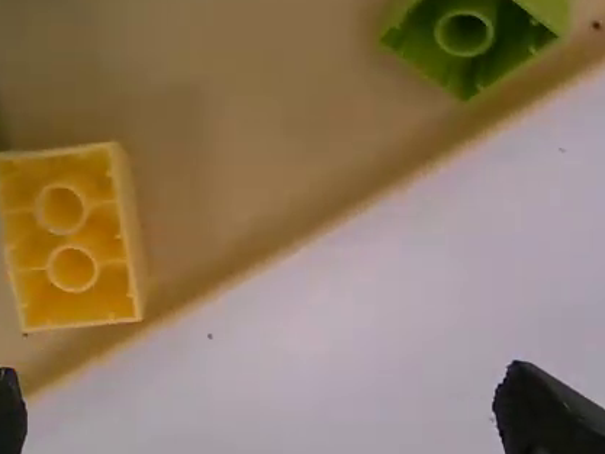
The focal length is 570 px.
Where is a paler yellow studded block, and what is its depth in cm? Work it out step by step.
Position in the image: (64, 202)
Endpoints: (58, 149), (75, 325)
Apparent size = sqrt((75 - 58)^2 + (325 - 149)^2) = 177 px
Physical size ≈ 4.8 cm
Distance from the camera = focal length * physical size / apparent size = 570 * 4.8 / 177 = 15.5 cm
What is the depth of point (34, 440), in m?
0.190
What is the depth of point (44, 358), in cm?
18.1
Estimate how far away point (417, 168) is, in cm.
16.2
